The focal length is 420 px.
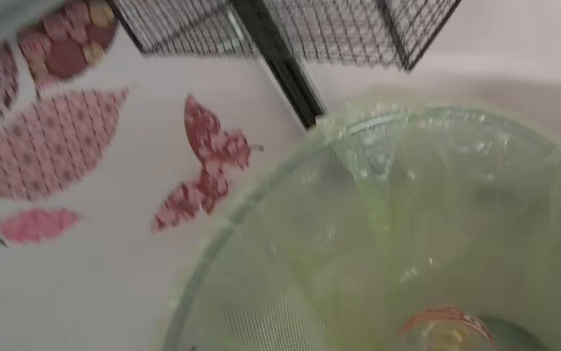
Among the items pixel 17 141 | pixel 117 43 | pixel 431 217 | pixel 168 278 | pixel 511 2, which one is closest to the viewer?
pixel 431 217

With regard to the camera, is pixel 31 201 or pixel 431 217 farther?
pixel 31 201

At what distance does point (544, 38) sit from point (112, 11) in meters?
0.472

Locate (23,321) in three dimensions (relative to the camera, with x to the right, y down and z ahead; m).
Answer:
(-0.258, 0.140, 0.543)

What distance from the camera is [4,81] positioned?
48.8 centimetres

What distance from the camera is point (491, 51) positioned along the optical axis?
16.66 inches

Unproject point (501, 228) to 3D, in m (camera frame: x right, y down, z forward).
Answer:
(0.160, 0.037, 0.279)

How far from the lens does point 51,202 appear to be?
1.759ft

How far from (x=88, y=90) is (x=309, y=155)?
0.311 m

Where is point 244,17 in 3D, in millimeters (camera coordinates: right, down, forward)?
(-46, -213, 609)

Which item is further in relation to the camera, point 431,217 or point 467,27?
point 467,27

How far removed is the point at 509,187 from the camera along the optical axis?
0.250m

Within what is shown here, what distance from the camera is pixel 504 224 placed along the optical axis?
273 mm

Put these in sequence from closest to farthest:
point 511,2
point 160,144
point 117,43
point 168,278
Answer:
point 511,2, point 117,43, point 160,144, point 168,278

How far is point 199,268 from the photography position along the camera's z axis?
312mm

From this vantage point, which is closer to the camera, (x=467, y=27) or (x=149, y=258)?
(x=467, y=27)

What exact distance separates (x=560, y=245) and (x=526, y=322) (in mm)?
194

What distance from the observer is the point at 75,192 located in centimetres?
54.8

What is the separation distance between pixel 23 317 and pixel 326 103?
451 millimetres

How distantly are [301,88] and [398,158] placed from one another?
39.4 centimetres

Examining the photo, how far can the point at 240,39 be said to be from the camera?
62.8 cm

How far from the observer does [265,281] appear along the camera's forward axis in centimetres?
34.0

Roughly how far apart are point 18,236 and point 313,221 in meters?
0.334
